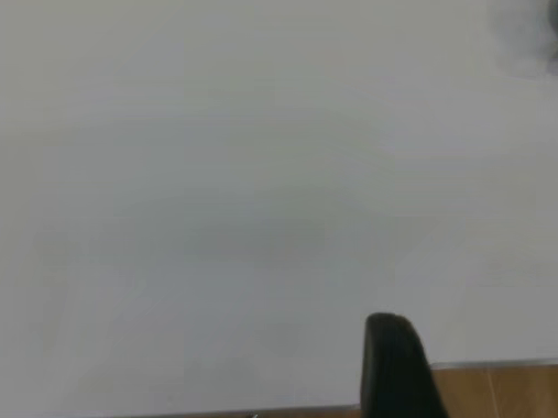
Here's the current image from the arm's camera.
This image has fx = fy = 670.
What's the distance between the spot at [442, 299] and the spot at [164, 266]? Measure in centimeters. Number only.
19.6

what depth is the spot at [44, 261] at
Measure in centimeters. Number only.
47.8

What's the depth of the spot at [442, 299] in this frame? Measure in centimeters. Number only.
47.2

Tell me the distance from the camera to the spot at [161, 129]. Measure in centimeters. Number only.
52.9

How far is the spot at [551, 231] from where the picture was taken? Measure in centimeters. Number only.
49.7

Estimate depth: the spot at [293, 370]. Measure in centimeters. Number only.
44.7

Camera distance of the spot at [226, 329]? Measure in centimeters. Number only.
45.9

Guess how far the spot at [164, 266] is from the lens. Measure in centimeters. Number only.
47.8

